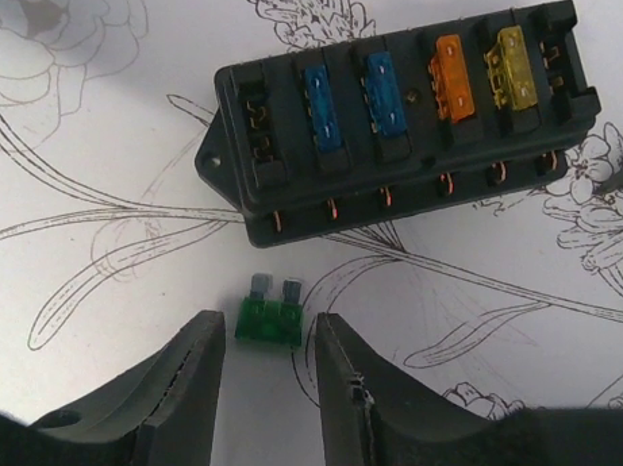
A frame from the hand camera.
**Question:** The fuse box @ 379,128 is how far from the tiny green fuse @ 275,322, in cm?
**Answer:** The fuse box @ 379,128 lies at a distance from the tiny green fuse @ 275,322 of about 6.1 centimetres.

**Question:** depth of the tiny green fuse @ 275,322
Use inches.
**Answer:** Measured from the camera, the tiny green fuse @ 275,322 is 6.0 inches away.

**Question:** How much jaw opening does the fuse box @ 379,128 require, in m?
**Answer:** Measured across, the fuse box @ 379,128 comes to 0.048 metres.

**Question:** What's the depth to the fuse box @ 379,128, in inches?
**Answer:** The fuse box @ 379,128 sits 4.9 inches from the camera.

